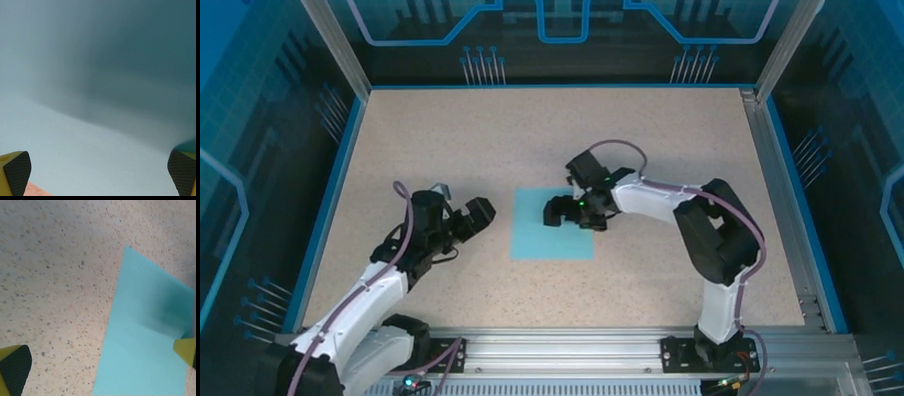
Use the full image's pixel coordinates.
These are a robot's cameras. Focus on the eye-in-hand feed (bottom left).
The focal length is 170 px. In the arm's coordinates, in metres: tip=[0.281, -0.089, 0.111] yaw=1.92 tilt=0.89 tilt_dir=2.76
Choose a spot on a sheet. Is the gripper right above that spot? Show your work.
Sheet: at (147, 336)
Spot straight below the gripper: (50, 336)
Offset right in the picture ≈ 0.145 m
Offset up in the picture ≈ -0.009 m
Picture right, in the arm's axes = (cos(yaw), sin(yaw)) = (cos(1.92), sin(1.92)) = (-0.342, 0.940)
Picture up, in the arm's axes = (-sin(yaw), cos(yaw)) = (-0.940, -0.342)
Move = offset right × picture right + offset up × picture up = 0.145 × (-0.342, 0.940) + (-0.009) × (-0.940, -0.342) = (-0.041, 0.139) m
Goal = tip + move = (0.281, -0.089) + (-0.041, 0.139) = (0.240, 0.050) m
Distance to move = √((-0.041)² + 0.139²) = 0.145 m
Lined up (within 0.02 m)? 0.145 ≥ 0.02, so no
